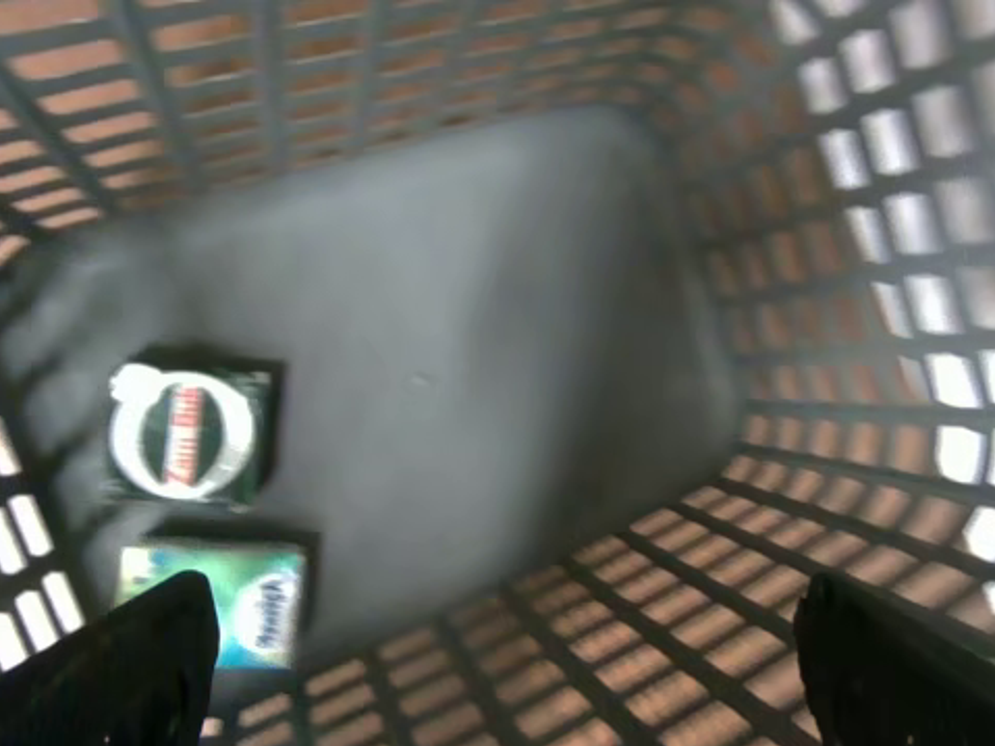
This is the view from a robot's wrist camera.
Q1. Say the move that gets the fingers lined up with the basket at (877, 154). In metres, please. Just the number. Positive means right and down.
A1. +0.159, -0.031

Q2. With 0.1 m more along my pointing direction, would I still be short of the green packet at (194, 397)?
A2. Yep.

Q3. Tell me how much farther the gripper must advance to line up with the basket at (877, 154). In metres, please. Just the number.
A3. 0.225

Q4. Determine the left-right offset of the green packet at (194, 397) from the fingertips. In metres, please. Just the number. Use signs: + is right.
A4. -0.136

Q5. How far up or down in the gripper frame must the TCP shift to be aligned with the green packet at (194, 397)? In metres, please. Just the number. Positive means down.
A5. +0.068

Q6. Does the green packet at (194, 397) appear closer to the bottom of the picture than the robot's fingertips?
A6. Nope.

